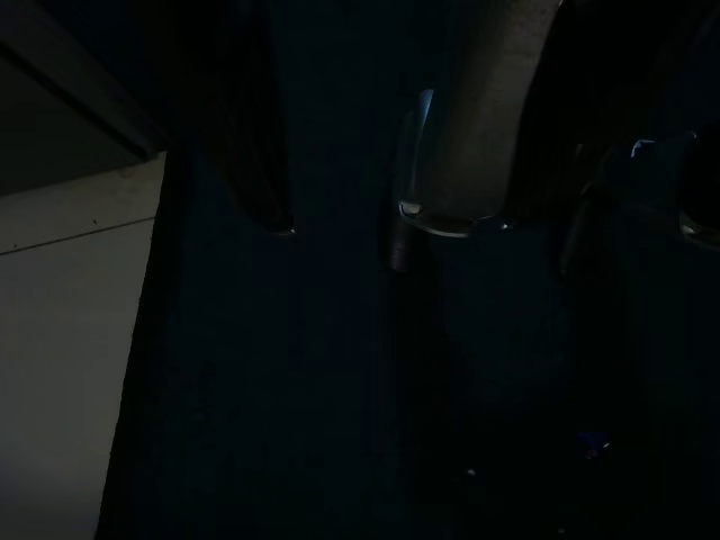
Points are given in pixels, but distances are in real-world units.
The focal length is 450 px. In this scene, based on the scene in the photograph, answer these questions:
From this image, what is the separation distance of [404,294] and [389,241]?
0.082 m

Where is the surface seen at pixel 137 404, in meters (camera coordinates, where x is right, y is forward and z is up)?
(-0.337, 0.670, -0.192)

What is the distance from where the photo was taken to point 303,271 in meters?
0.680

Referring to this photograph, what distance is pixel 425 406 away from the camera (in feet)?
2.100

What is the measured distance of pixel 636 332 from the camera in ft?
2.113

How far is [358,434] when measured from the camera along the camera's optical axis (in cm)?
65.4

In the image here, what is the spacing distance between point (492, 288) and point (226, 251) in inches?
16.15

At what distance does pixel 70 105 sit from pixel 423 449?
0.664m

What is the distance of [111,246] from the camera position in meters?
0.728

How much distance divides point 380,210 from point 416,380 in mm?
259

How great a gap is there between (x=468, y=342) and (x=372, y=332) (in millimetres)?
140

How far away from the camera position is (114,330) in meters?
0.699

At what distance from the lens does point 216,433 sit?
658mm

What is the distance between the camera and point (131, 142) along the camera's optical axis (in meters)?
0.699

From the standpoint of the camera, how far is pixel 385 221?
0.679m

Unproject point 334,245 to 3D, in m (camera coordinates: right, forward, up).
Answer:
(-0.039, 0.682, 0.048)

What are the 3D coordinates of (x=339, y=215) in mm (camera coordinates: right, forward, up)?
(-33, 689, 96)

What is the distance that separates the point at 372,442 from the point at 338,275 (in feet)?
0.815
